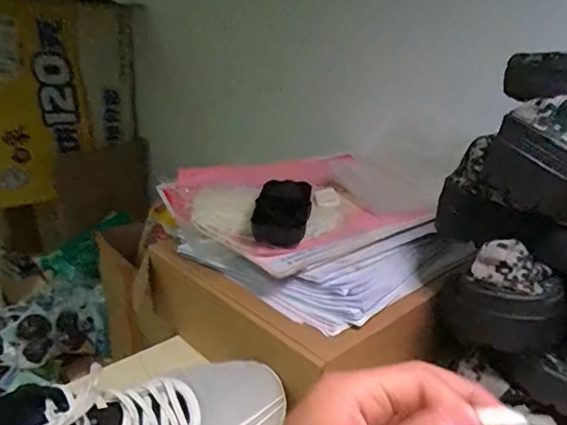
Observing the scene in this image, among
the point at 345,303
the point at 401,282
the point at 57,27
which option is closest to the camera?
the point at 345,303

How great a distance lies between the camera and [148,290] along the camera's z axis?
0.57 metres

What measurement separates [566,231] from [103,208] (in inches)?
48.67

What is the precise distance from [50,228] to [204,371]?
3.437ft

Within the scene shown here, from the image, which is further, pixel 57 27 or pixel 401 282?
pixel 57 27

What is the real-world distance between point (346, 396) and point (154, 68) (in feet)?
3.45

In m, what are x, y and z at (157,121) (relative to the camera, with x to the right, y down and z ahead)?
(-0.325, -0.234, 1.294)

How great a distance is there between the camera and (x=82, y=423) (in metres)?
0.30

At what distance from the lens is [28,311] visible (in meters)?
1.08

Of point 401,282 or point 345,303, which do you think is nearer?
point 345,303

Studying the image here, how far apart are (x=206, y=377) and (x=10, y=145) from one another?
0.97 m

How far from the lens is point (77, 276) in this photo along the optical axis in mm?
986

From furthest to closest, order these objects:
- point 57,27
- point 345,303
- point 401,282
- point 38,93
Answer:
1. point 38,93
2. point 57,27
3. point 401,282
4. point 345,303

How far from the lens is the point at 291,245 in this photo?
466 millimetres

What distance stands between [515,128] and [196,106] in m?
1.06

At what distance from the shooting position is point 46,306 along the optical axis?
3.579ft

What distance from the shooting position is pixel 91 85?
106.7 cm

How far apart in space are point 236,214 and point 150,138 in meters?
0.89

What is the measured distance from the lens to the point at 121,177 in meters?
1.38

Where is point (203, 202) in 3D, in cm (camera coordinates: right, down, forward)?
(-8.6, -1.0, 54.0)

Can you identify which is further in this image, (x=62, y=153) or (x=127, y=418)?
(x=62, y=153)

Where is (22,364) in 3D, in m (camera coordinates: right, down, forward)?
(-0.493, 0.287, 0.950)

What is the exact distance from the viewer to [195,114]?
1.34 metres
